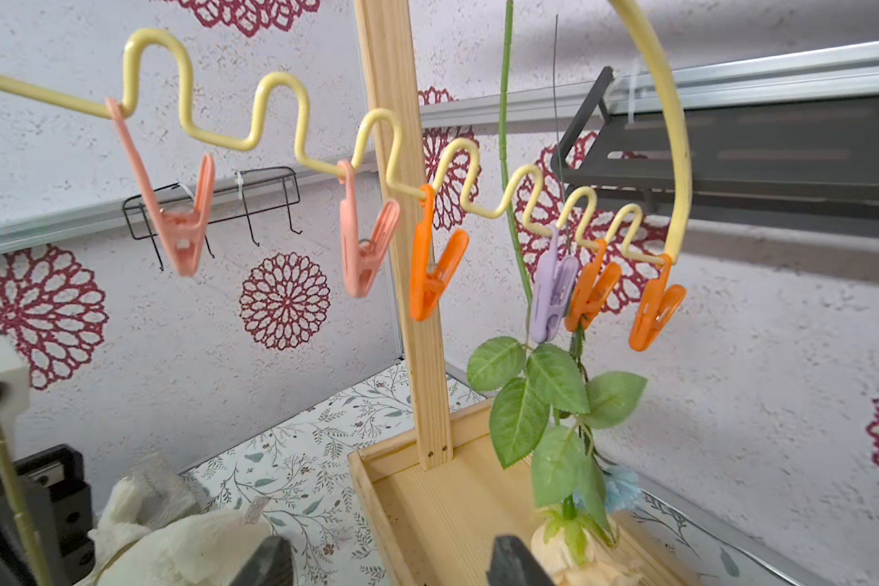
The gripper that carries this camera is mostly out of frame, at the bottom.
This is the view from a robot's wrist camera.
Operator: how far do the fingers have to go forward to get to the light blue carnation seen at column 617, row 484
A: 88 mm B: 163 mm C: 304 mm
Robot: B: 163 mm
Operator: Does the light blue carnation seen at column 617, row 484 appear on the left or right relative to the tool tip?
A: left B: right
Robot: B: right
